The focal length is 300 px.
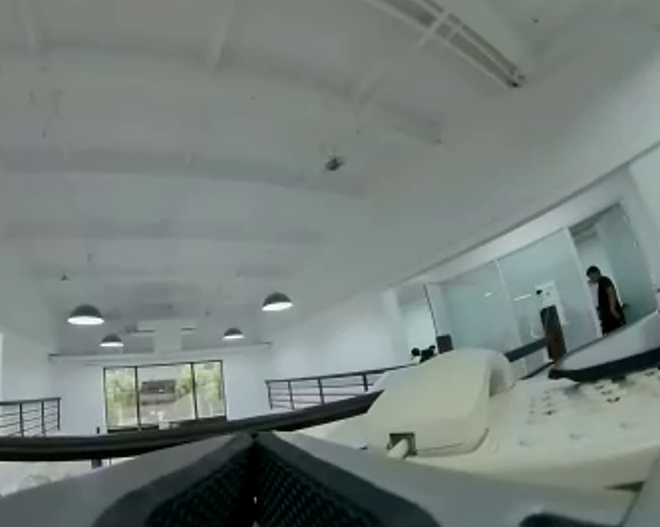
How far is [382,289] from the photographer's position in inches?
187.61

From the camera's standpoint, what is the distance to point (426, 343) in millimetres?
5663

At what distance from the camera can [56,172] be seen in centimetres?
253.2

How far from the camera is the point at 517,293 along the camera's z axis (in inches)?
197.92

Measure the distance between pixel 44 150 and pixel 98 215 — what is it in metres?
1.364

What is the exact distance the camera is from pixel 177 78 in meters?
2.252

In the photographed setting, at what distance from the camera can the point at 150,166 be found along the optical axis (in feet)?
10.185

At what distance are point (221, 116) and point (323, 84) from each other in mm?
1069

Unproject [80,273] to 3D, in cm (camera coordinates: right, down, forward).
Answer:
(-446.5, 11.3, 422.5)

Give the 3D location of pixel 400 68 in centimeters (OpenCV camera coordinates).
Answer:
(76.3, -189.2, 277.7)

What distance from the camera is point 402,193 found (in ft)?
14.409

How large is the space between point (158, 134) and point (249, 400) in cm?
640.0

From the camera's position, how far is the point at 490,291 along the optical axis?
5.415 m

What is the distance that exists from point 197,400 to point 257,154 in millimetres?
6058

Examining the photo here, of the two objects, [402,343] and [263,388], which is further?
[263,388]

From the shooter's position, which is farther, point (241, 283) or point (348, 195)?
point (241, 283)
